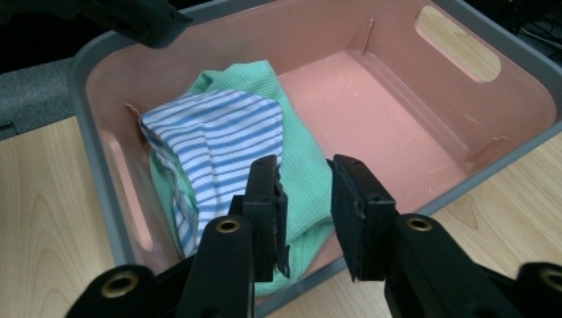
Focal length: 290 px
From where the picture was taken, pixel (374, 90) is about 282 millimeters away.
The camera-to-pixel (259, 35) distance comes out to 242 millimeters.
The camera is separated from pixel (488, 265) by 207 millimeters.
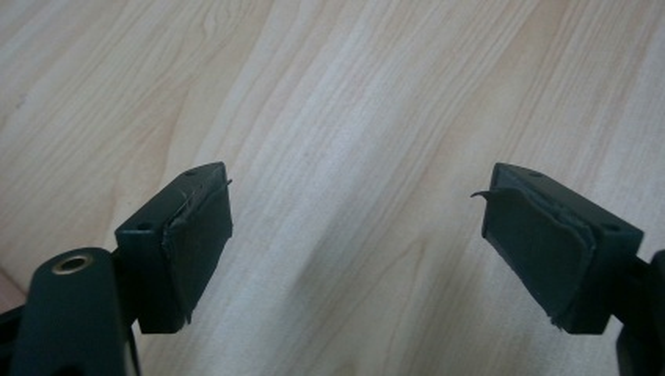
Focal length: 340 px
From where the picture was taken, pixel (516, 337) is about 106 millimeters away.
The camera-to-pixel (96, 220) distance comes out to 153 millimeters.
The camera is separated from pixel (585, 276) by 66 millimeters.
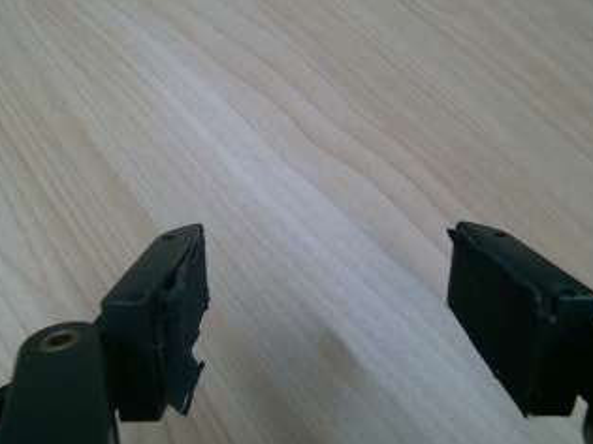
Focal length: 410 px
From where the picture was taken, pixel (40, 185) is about 137 millimeters away.
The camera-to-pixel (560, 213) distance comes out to 176 millimeters.
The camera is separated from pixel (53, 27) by 166 millimeters.
